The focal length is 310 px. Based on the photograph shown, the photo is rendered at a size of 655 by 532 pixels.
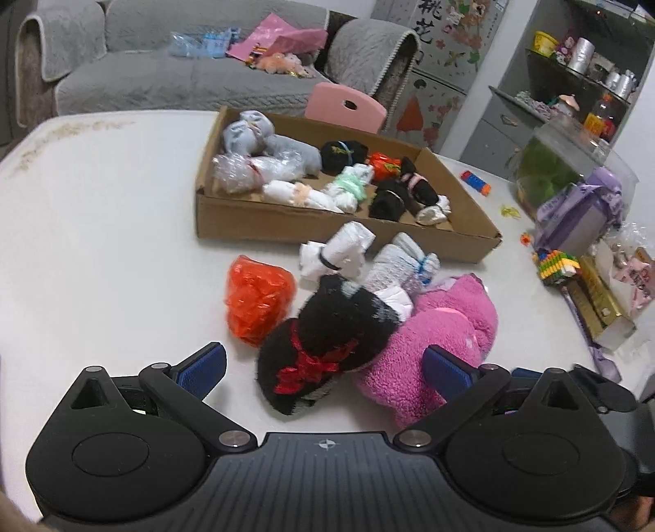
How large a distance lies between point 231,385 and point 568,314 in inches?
18.11

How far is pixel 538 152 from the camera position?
50.8cm

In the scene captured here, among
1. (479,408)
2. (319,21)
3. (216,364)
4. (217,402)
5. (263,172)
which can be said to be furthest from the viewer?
(319,21)

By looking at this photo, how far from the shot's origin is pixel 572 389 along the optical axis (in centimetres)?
6.6

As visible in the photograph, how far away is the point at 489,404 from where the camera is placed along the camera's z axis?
0.072 m

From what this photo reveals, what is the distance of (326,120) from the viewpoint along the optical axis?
0.903 meters

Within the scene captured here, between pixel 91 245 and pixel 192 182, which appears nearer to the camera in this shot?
pixel 91 245

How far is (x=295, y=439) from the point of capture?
0.059 m

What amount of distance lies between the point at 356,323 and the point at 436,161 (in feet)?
1.254

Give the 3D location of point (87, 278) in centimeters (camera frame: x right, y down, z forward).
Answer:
(-18.4, 0.0, 18.3)

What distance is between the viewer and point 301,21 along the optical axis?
1.119 meters

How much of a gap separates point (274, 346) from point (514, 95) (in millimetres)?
1619

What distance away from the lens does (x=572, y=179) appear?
43.2cm

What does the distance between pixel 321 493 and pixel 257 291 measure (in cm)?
13.4

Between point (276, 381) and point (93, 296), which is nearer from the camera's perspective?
point (276, 381)

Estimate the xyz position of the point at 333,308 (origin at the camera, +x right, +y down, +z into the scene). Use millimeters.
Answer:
(3, 13, 132)

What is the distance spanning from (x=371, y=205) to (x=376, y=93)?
0.982 meters

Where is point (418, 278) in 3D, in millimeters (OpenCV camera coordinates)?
(67, 0, 218)

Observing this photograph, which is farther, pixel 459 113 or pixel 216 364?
pixel 459 113

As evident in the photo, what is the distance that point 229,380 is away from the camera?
0.575 ft

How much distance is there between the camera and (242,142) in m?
0.313

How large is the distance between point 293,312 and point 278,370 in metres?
0.082

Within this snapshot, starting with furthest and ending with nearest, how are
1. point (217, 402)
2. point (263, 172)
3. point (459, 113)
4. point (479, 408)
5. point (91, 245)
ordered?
1. point (459, 113)
2. point (263, 172)
3. point (91, 245)
4. point (217, 402)
5. point (479, 408)
